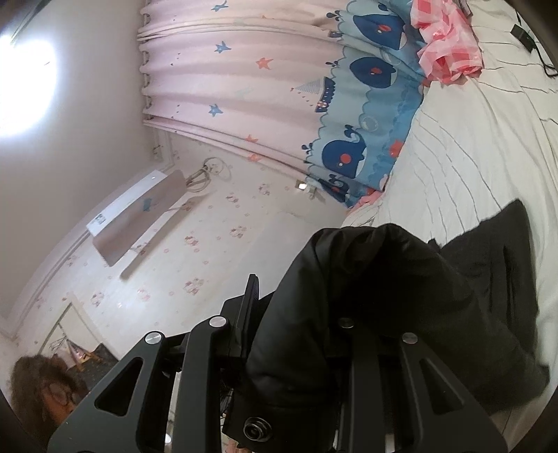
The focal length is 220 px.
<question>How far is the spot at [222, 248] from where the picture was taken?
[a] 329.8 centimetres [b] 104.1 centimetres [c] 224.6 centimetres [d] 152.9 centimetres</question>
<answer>d</answer>
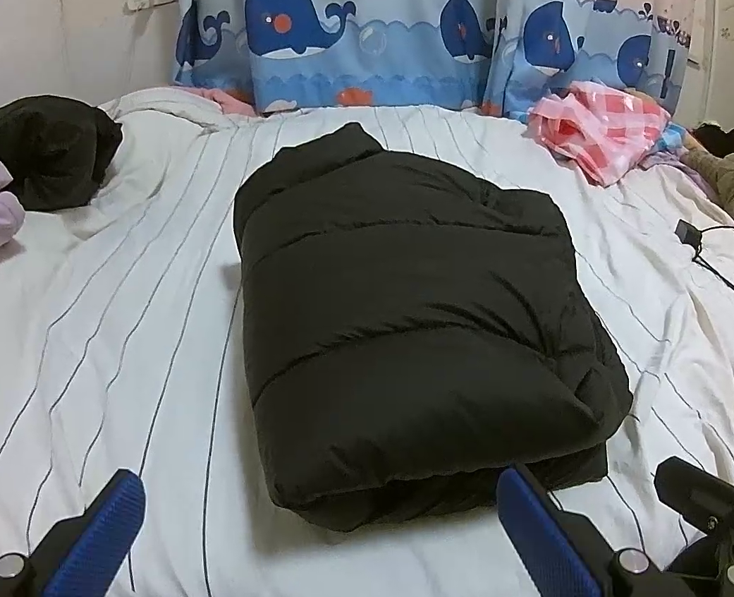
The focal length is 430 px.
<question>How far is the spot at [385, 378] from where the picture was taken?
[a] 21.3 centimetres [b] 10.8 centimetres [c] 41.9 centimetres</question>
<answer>a</answer>
